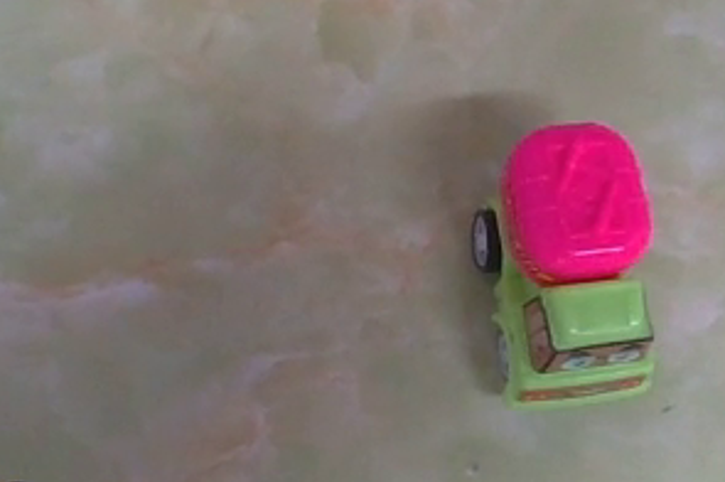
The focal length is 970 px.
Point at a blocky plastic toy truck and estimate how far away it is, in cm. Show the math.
Location: (561, 234)
Opposite edges: (559, 126), (565, 404)
Size in the image = √((565 - 559)² + (404 - 126)²) = 278 px
Real size ≈ 5.3 cm
Depth = focal length × real size / size in the image = 970 × 5.3 / 278 = 18.5 cm
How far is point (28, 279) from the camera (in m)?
0.190
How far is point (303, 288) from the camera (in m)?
0.197
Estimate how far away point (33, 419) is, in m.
0.183
